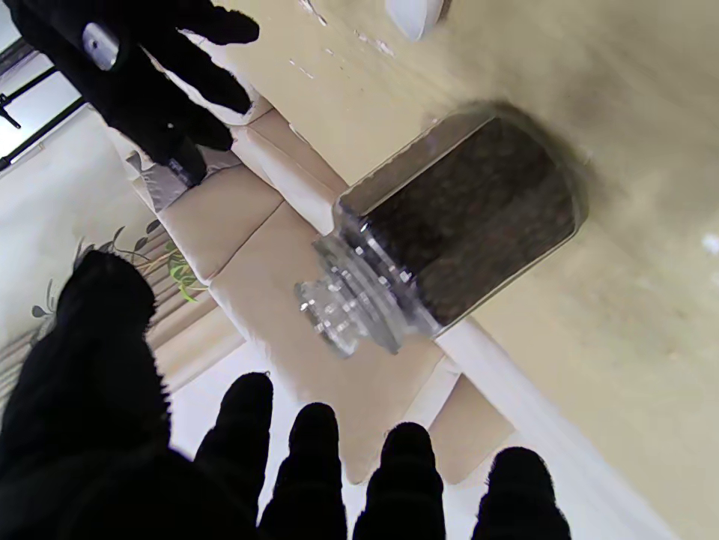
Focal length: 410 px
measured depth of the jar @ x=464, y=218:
23.8 centimetres
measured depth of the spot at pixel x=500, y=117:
26.0 centimetres
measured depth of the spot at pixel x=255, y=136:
81.8 centimetres
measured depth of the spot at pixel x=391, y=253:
23.3 centimetres
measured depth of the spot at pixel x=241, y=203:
74.0 centimetres
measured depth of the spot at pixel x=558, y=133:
24.9 centimetres
